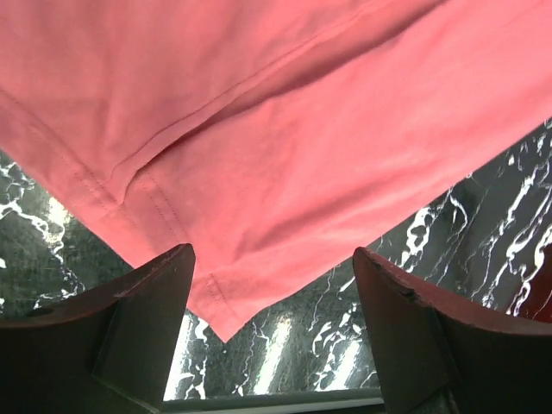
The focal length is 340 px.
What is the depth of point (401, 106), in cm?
21.5
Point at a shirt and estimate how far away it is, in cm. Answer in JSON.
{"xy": [302, 129], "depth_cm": 20.1}
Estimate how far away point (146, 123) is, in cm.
17.3
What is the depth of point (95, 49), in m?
0.15
